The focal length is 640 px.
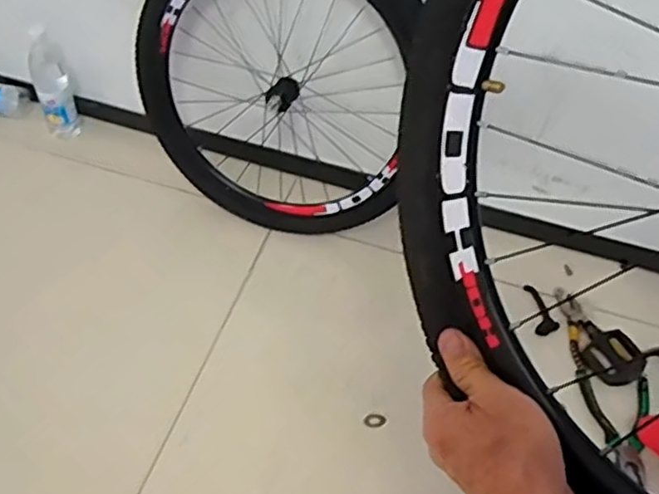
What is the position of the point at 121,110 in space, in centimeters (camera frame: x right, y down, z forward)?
(-42.6, -28.1, 130.4)

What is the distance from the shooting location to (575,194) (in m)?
1.16

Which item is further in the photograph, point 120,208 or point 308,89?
point 120,208

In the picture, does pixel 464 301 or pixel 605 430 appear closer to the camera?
pixel 464 301

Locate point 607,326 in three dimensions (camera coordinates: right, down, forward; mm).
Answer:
(483, 139, 1138)

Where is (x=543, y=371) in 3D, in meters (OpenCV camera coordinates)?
(0.345, 0.202, 1.056)

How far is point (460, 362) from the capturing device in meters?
0.44

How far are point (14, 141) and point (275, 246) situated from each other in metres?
0.59

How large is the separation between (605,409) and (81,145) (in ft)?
3.53

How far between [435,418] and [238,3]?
2.565 feet

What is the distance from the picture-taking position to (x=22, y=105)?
130.7 cm

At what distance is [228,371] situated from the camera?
3.524ft

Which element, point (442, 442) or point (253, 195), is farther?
point (253, 195)

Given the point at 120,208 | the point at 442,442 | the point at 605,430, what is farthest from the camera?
the point at 120,208

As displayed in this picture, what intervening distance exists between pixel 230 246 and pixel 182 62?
13.27 inches

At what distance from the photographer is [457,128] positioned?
0.43 m

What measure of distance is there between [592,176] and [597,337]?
0.28 m

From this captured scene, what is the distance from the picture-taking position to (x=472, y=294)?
443 millimetres

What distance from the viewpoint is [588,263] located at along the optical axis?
118.8 centimetres

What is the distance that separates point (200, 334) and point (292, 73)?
475 mm

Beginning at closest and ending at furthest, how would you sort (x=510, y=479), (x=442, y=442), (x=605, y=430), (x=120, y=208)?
(x=510, y=479)
(x=442, y=442)
(x=605, y=430)
(x=120, y=208)

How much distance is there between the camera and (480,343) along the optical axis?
1.473ft

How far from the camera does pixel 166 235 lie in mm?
1208
